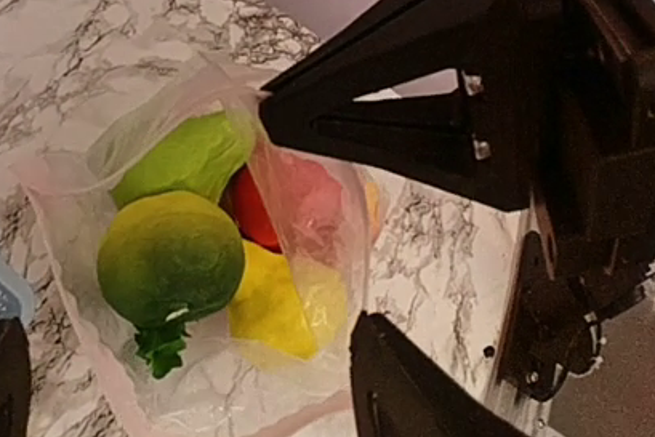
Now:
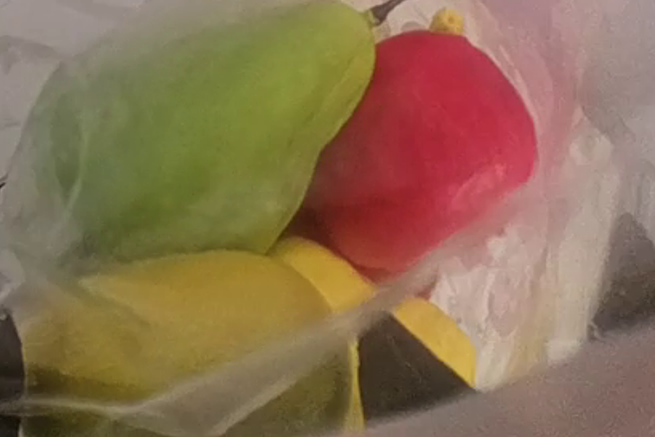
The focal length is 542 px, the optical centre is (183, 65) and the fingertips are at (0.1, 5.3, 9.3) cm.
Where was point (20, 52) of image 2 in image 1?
[72, 160]
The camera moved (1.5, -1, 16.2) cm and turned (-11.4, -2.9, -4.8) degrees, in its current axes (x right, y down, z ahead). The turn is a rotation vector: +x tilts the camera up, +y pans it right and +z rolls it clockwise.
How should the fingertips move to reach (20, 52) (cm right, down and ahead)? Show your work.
Same point in image 1: (72, 160)
Lens distortion: small
Without the rotation = (72, 160) rotated by (11.4, 2.9, 4.8) degrees = (99, 43)
Shift in x = 99 - 20 = 79 px
Pixels from centre = 99 - 183 = -84 px
Depth = (focal length * move right - pixels from centre * move ahead) / shift = (542 * 1.5 - (-84) * 16.2) / 79 = (813 - (-1360.8)) / 79 = 2173.8 / 79 = 27.5 cm
Right of the camera ≈ -8.6 cm
Down from the camera ≈ -0.7 cm
Offset = (right, down, depth) - fingertips = (-8.6, -0.7, 27.5) - (0.1, 5.3, 9.3) = (-8.7, -6.0, 18.2) cm
Is that point where the fingertips would close? no
